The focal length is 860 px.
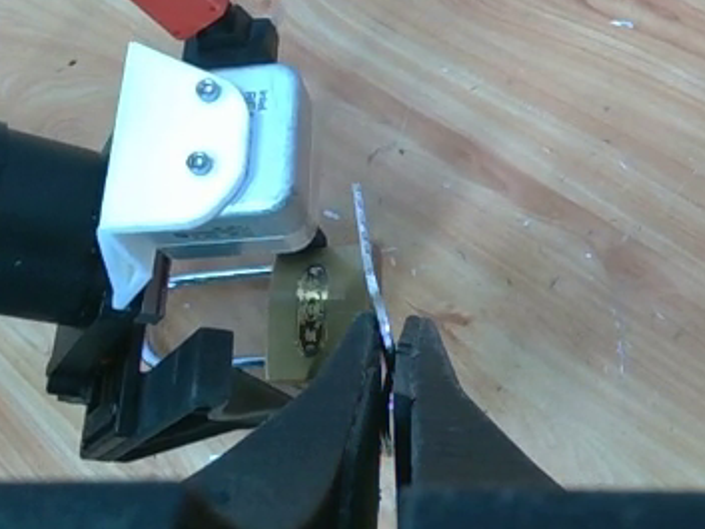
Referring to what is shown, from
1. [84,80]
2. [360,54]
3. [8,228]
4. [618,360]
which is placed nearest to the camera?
[8,228]

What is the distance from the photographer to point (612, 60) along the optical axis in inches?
14.04

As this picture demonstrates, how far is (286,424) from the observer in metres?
0.10

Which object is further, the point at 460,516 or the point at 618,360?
the point at 618,360

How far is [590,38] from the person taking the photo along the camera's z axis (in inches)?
14.31

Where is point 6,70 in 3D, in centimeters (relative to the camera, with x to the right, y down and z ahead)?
(-19.1, -10.8, 49.2)

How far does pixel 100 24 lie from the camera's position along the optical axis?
0.48 m

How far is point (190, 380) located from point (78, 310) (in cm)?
4.2

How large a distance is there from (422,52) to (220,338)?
0.658 ft

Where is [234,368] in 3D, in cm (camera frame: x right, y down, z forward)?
(-3.4, 3.0, 25.8)

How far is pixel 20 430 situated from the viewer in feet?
1.36

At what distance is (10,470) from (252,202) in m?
0.27

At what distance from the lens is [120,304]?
235 mm

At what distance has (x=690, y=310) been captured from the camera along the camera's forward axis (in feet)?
1.04

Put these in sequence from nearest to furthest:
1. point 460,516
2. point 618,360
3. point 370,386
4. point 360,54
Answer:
point 460,516 → point 370,386 → point 618,360 → point 360,54

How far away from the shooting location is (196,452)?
0.38 metres

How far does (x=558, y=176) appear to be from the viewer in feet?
1.15

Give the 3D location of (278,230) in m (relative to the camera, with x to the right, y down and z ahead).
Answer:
(-0.017, -0.008, 0.208)

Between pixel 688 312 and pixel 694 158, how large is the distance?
6.3cm

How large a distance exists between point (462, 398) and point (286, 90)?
0.390ft

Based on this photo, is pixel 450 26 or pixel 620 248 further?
pixel 450 26

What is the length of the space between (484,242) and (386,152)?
6.4 cm

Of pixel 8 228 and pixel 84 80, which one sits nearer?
pixel 8 228
